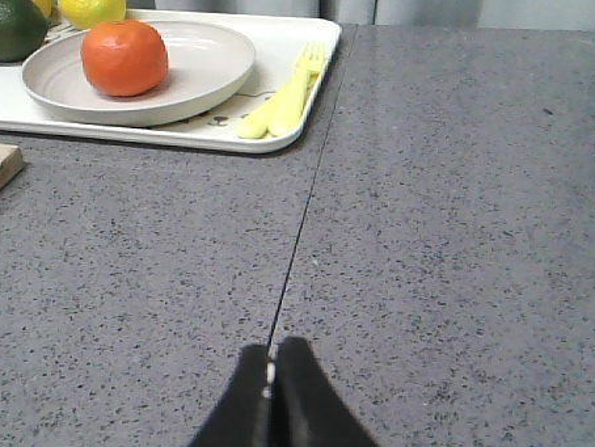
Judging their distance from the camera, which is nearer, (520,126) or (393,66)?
(520,126)

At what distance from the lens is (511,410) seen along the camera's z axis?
0.292 m

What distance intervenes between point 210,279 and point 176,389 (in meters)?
0.078

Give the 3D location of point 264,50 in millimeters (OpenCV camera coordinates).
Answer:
(-33, -173, 642)

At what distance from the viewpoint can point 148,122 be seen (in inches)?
19.32

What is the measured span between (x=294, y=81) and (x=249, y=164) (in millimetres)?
119

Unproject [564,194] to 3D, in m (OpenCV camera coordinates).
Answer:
(0.174, -0.019, 0.432)

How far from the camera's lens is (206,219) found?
0.412 meters

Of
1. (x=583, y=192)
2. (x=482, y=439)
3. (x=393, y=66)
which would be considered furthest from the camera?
(x=393, y=66)

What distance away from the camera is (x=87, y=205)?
42.6 cm

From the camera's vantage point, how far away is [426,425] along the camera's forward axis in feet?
0.937

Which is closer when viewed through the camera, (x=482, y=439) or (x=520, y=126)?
(x=482, y=439)

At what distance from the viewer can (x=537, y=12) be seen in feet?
2.268

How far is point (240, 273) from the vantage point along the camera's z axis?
36.8 cm

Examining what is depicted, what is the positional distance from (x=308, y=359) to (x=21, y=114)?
498mm

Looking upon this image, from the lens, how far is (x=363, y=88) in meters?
0.571

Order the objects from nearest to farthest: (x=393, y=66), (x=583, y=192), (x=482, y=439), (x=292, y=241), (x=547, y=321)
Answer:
(x=482, y=439)
(x=547, y=321)
(x=292, y=241)
(x=583, y=192)
(x=393, y=66)

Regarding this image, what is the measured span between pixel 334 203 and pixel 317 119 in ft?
0.405

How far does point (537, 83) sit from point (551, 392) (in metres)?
0.352

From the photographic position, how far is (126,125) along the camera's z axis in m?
0.491

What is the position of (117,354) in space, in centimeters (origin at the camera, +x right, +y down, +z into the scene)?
(-9.0, 6.5, 31.9)

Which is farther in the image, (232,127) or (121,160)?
(232,127)

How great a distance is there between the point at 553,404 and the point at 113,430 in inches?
7.70
